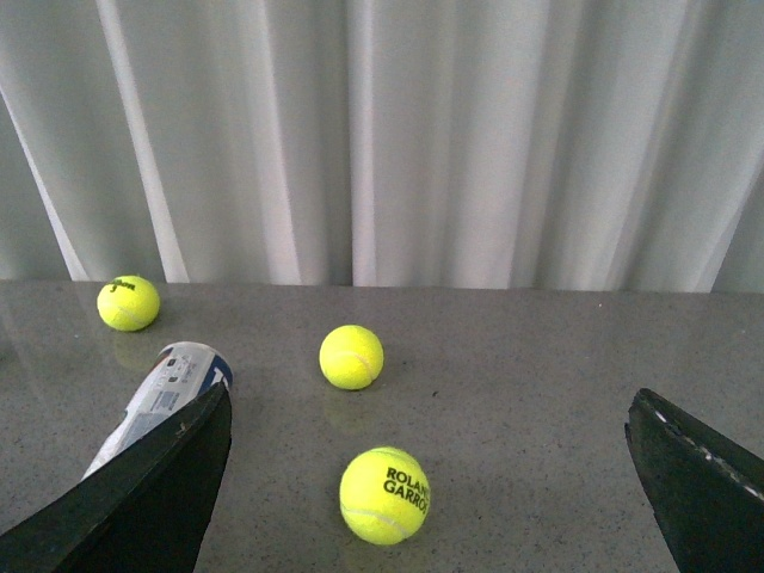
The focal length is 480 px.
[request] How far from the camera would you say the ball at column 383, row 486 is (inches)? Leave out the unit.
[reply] 13
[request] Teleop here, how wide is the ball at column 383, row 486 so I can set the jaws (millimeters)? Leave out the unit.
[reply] 68
